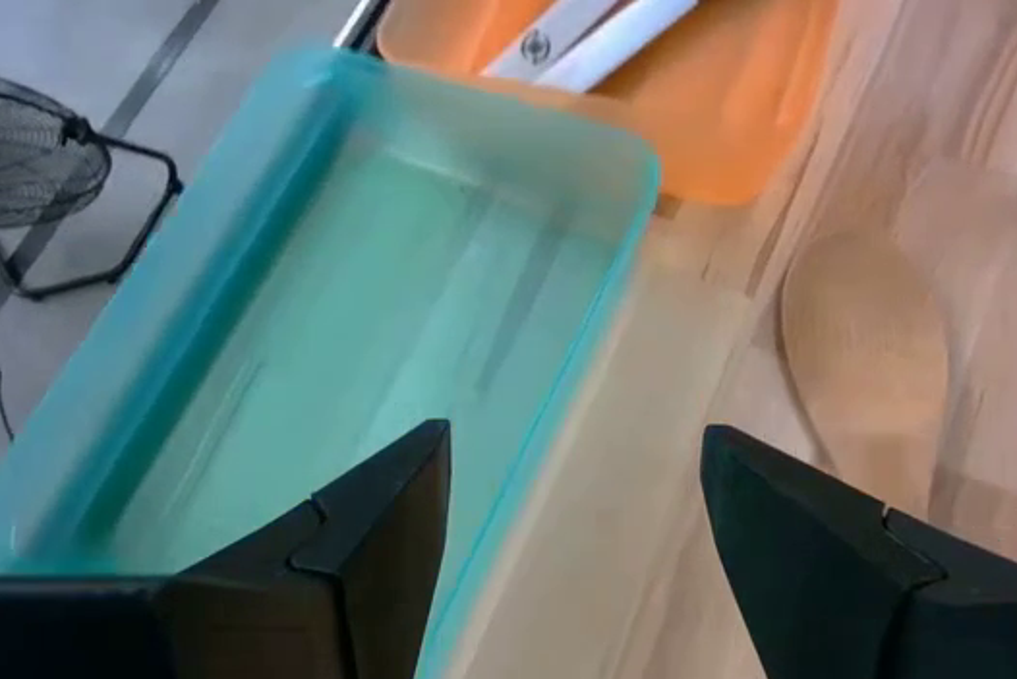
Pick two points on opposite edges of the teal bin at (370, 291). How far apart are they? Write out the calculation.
Real size ~ 19.2 cm
Edge pixels: (132, 274), (540, 465)
Size in the image = sqrt((540 - 132)**2 + (465 - 274)**2) = 450 px
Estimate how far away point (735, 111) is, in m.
0.311
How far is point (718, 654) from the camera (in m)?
0.238
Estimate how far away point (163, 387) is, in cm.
29.4
